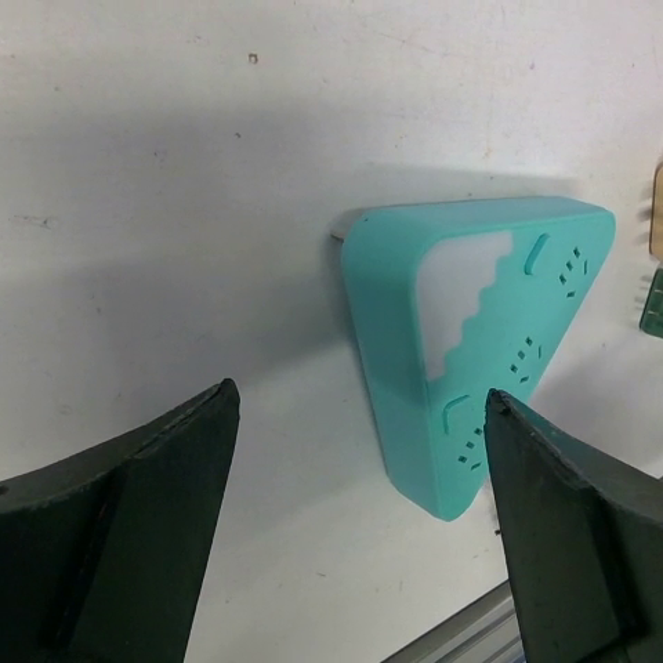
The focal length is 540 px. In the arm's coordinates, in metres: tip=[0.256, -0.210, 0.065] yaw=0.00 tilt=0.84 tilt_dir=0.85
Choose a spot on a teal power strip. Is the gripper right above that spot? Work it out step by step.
Teal power strip: pixel (468, 290)
Going straight down, the gripper lands at: (274, 348)
Gap right in the image ~ 0.049 m
Gap up in the image ~ 0.024 m
Image right, in the arm's axes = (cos(yaw), sin(yaw)) = (cos(0.00), sin(0.00)) = (1.000, 0.000)
Image up, in the arm's axes = (-sin(yaw), cos(yaw)) = (0.000, 1.000)
Move = gap right * image right + gap up * image up = 0.049 * (1.000, 0.000) + 0.024 * (0.000, 1.000) = (0.049, 0.024) m
New position = tip + move = (0.256, -0.210) + (0.049, 0.024) = (0.305, -0.186) m
Distance to move = sqrt(0.049**2 + 0.024**2) = 0.055 m
Lined up (within 0.02 m)? 0.055 >= 0.02, so no
